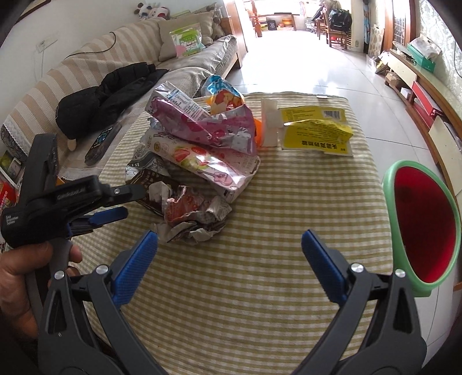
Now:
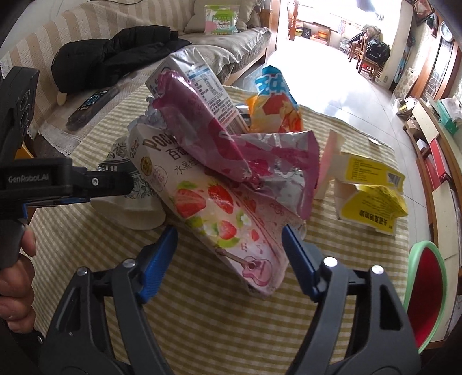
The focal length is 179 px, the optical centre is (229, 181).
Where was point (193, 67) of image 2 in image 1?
[169, 92]
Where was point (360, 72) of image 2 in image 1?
[331, 45]
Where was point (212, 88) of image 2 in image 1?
[183, 101]
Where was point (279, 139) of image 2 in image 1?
[225, 115]
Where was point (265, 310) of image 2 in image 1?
[247, 221]
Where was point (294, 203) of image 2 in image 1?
[244, 147]
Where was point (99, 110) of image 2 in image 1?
[110, 144]
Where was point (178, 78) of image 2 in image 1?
[161, 100]
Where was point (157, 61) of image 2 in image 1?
[145, 94]
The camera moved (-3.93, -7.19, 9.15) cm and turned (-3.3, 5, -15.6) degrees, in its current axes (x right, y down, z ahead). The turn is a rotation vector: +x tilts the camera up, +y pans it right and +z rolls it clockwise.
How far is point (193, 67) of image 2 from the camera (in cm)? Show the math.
In image 1: (169, 92)
Lens distortion: too large to triangulate
Depth: about 13.1 cm
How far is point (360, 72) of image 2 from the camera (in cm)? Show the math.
In image 1: (331, 45)
Lens distortion: too large to triangulate
Depth: about 174.0 cm
